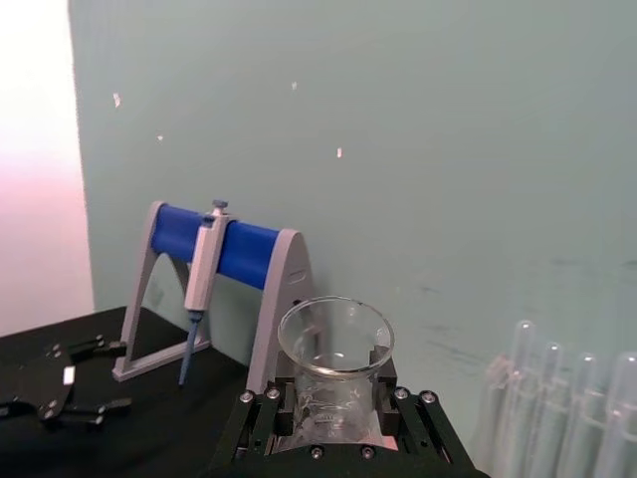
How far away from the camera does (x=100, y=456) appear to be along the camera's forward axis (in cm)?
45.0

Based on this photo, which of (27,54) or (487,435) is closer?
(487,435)

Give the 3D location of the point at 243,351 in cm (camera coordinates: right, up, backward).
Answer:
(-12.3, -19.0, -66.4)

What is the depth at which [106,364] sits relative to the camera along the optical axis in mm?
634

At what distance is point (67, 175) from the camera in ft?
3.169

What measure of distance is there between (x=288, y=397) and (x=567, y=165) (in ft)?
1.029

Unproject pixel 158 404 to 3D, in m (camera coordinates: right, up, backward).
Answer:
(-0.221, -0.233, -0.547)

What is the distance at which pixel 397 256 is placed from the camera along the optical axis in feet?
1.466

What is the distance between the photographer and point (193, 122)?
0.661 m

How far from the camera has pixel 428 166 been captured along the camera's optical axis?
0.408 metres

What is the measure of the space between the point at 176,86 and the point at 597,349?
0.694 metres

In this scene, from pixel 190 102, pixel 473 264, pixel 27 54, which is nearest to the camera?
pixel 473 264

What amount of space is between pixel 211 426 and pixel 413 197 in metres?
0.388

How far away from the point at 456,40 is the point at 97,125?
833mm

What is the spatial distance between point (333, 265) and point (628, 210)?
0.307 metres

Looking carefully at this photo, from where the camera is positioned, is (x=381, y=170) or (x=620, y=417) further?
(x=381, y=170)

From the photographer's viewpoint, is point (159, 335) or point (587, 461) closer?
point (587, 461)

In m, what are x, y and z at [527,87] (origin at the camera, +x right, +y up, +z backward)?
(0.184, 0.133, -0.339)

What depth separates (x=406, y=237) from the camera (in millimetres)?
436

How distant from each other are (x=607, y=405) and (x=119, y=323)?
79.0cm

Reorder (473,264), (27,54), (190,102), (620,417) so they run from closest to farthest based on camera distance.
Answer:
(620,417)
(473,264)
(190,102)
(27,54)

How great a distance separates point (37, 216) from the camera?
942mm

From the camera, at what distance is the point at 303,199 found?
528 mm
